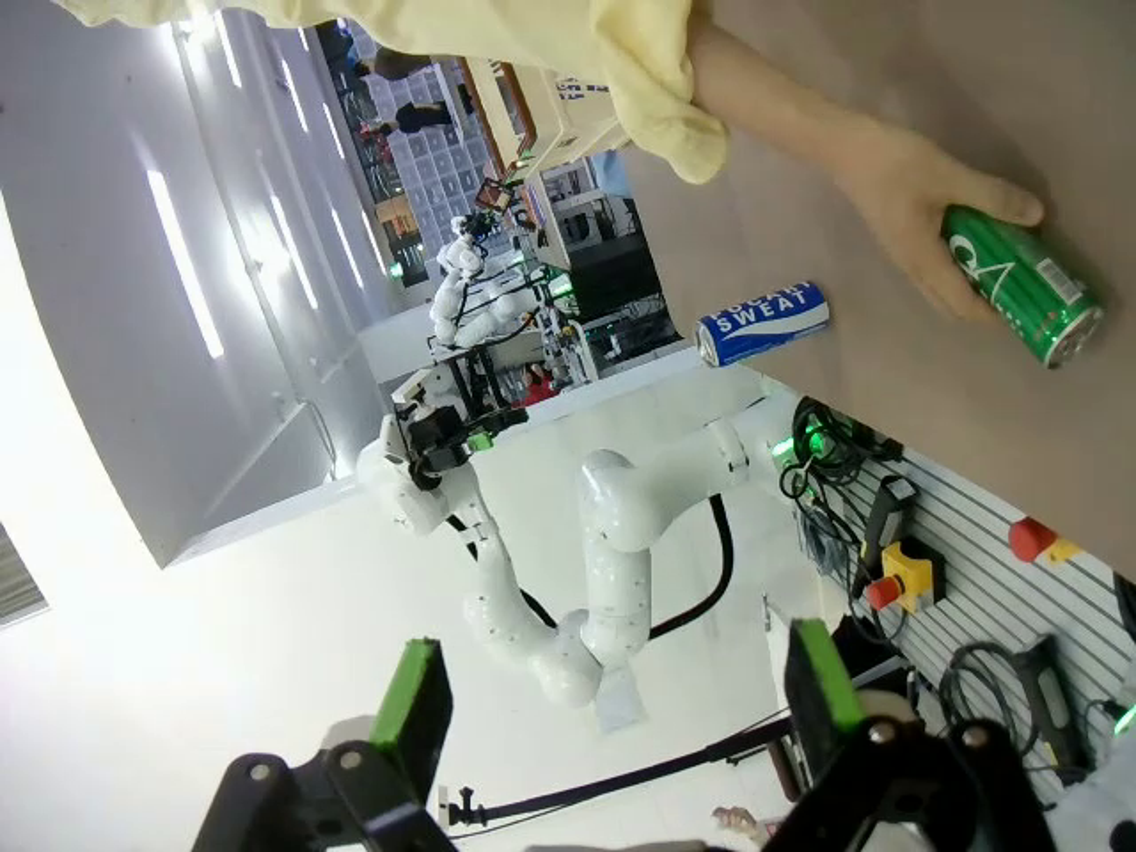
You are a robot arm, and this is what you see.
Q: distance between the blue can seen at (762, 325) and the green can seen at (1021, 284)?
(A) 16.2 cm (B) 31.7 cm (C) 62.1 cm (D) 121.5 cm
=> B
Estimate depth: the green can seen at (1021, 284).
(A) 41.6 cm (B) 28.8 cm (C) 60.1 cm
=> B
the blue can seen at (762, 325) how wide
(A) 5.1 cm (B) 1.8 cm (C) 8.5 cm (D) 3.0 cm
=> A
